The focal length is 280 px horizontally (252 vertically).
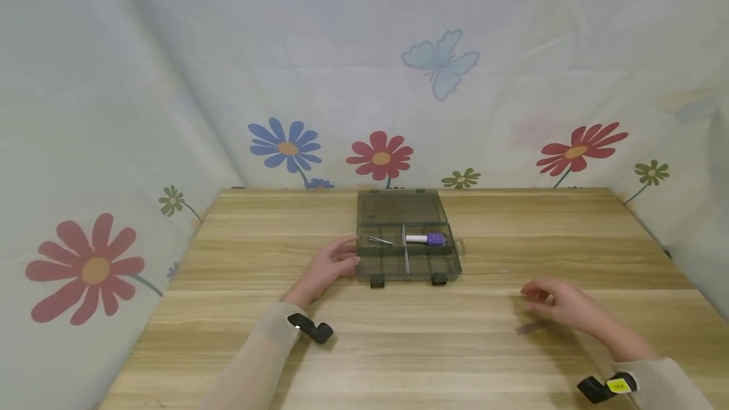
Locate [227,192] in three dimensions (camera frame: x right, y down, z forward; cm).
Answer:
(-38.3, -4.1, 74.5)

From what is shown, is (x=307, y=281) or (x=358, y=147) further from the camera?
(x=358, y=147)

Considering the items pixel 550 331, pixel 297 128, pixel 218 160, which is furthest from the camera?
pixel 218 160

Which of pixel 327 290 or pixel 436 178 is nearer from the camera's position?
pixel 327 290

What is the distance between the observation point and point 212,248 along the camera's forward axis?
59.7cm

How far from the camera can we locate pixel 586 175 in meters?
0.685

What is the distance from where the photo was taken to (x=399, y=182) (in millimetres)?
715

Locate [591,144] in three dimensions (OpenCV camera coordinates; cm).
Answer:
(46.8, -14.6, 59.3)

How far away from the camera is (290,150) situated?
0.620 metres

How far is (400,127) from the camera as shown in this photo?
573 mm

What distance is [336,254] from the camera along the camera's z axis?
56.3cm

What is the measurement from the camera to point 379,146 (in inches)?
23.98

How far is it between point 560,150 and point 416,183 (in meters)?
0.323

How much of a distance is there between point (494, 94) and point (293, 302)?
52.9 centimetres

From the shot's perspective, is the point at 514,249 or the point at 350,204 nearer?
the point at 514,249

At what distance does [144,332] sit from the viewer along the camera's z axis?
1.580 ft

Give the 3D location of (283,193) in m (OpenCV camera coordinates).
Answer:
(-0.230, -0.038, 0.736)

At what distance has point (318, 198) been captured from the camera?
715mm

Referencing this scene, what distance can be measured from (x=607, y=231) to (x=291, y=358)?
70.9 centimetres

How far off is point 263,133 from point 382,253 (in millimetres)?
373

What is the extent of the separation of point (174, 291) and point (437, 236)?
0.529 meters

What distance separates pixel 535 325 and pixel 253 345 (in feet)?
1.482

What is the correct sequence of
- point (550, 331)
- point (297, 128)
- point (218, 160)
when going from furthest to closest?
point (218, 160)
point (297, 128)
point (550, 331)
